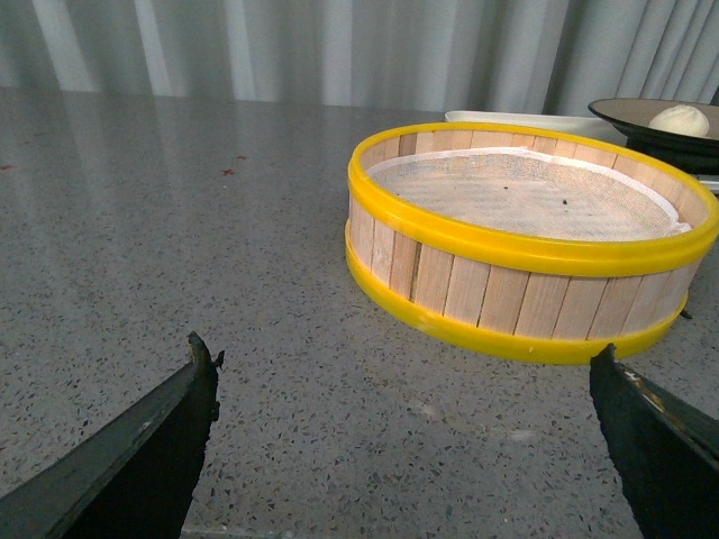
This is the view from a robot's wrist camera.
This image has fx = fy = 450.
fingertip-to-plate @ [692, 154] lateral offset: Right 295 millimeters.
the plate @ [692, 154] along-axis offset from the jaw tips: 327 millimeters.
